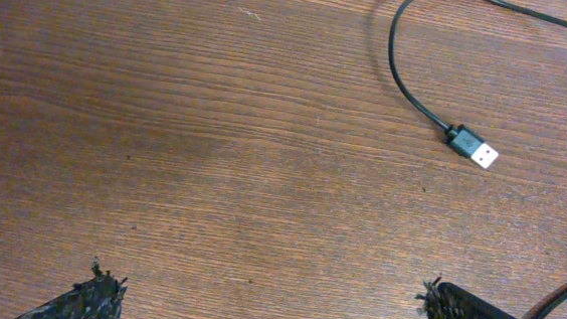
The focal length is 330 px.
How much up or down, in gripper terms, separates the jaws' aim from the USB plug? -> 0.005 metres up
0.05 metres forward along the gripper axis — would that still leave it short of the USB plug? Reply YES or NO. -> YES
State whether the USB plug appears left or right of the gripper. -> right
